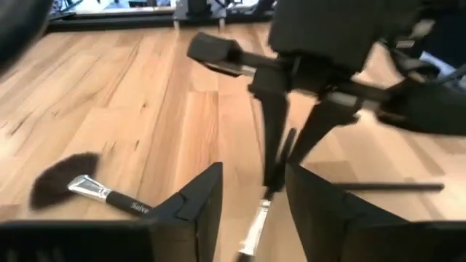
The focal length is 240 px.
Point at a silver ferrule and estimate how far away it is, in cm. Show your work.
Pixel: (83, 185)
Edges: (85, 196), (93, 180)
Size in the image = √((93 − 85)² + (196 − 180)²) = 18 px
Real size ≈ 1.6 cm
Depth = focal length × real size / size in the image = 240 × 1.6 / 18 = 21.3 cm
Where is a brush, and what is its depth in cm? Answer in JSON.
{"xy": [65, 179], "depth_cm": 22.9}
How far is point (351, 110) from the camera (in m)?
0.152
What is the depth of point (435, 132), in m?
0.138
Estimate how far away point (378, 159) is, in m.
0.245
